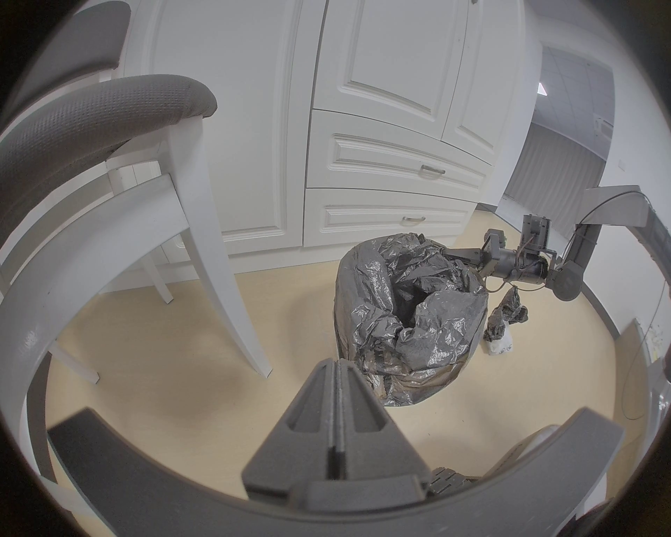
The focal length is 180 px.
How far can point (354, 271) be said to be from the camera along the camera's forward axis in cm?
23.9

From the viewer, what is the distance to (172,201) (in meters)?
0.084

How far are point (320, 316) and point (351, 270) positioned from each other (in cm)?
26.1

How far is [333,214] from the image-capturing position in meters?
0.501

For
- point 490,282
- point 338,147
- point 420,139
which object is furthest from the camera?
point 490,282

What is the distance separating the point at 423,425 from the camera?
281mm

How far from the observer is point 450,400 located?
12.67 inches

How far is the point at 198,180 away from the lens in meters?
0.093

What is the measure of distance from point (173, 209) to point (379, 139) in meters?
0.467

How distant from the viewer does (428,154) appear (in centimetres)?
45.1

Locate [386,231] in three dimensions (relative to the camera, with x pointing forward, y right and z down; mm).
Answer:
(616, 183, -134)

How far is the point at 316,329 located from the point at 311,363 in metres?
0.085

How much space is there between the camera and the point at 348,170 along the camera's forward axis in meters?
0.424

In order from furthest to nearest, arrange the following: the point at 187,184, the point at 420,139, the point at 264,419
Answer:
the point at 420,139 > the point at 264,419 > the point at 187,184

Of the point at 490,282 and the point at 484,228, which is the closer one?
the point at 490,282

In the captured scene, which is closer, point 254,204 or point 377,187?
point 254,204

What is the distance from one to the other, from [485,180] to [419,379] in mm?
874

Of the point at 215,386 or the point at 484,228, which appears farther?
the point at 484,228

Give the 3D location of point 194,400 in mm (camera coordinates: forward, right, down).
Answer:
(259, -285, 269)

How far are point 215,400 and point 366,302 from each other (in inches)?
14.31

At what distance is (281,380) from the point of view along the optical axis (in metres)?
0.333

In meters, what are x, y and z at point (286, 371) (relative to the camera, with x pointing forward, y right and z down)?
(0.350, -0.102, 0.218)

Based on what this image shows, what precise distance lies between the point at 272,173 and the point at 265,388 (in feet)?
1.519
